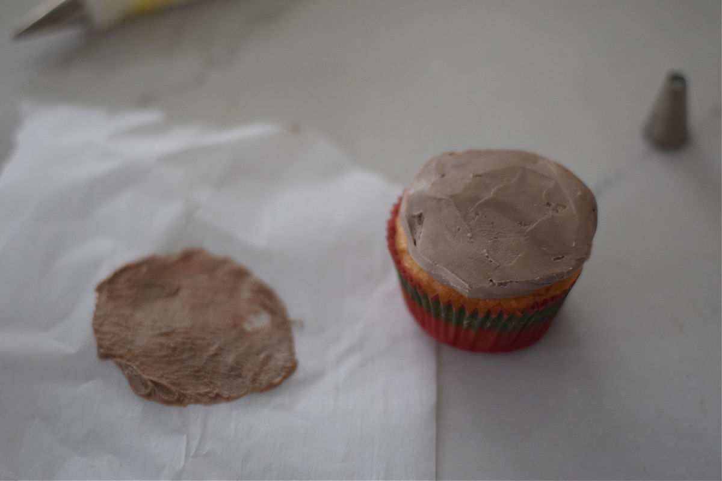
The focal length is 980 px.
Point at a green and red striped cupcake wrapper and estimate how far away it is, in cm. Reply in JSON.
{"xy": [474, 320], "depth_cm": 31.8}
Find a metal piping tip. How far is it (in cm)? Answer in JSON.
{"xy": [668, 115], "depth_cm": 37.8}
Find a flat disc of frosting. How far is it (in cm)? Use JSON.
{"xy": [194, 329], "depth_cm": 33.6}
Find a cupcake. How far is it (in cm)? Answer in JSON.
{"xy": [490, 245], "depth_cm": 30.7}
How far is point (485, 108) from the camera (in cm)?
41.2
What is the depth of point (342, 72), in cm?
42.7
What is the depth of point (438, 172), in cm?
32.6
